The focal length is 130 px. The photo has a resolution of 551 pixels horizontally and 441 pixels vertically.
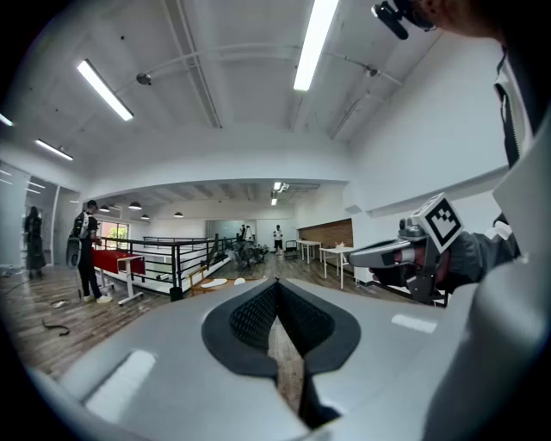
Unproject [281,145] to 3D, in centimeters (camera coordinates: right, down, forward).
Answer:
(10.1, -139.3, 235.4)

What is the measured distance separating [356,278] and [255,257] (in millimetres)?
3596

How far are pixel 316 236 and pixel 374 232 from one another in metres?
2.929

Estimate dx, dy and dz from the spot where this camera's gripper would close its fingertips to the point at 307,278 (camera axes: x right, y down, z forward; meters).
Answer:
(0.745, 1.469, 2.820)

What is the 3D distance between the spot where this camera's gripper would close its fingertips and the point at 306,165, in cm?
250.1

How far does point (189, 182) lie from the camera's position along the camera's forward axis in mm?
2137

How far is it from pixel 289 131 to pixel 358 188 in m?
1.809

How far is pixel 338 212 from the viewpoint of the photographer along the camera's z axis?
10.807ft

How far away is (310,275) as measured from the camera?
3.197m

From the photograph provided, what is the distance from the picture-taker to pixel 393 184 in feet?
5.093

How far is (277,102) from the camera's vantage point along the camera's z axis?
1909mm

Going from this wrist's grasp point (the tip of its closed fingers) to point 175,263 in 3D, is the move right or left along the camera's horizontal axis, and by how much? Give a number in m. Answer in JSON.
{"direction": "left", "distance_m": 1.896}

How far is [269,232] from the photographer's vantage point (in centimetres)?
581.4

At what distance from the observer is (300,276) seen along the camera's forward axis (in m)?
3.119

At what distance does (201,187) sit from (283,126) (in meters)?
4.238

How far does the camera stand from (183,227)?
5.315 meters

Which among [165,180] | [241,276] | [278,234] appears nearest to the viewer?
[165,180]

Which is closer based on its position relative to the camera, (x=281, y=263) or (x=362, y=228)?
(x=362, y=228)

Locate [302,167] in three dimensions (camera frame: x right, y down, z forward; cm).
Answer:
(48.2, -91.0, 231.6)

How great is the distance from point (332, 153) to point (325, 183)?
66.3 centimetres

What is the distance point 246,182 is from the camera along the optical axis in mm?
2381

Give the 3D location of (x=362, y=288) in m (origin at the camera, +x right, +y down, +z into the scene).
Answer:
(1.591, 1.347, 1.986)

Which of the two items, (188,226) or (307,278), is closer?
(307,278)

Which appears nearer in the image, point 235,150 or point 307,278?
point 235,150

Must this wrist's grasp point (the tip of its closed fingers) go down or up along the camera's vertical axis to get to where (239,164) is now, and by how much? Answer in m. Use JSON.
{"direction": "up", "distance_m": 0.989}

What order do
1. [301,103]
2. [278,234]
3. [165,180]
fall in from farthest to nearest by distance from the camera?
[278,234] > [165,180] > [301,103]

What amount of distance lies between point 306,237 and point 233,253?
3582 millimetres
